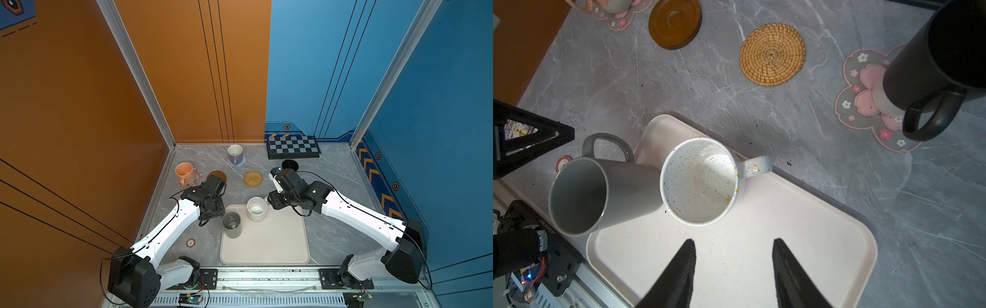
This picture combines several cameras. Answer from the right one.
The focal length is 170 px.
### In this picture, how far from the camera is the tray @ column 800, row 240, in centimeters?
24.3 cm

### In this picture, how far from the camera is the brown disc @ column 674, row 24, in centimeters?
33.8 cm

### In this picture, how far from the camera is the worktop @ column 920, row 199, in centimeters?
22.6 cm

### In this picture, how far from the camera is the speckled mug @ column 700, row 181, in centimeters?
27.4 cm

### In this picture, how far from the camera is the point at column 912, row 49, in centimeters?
17.2 cm

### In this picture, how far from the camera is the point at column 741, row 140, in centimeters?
28.4 cm

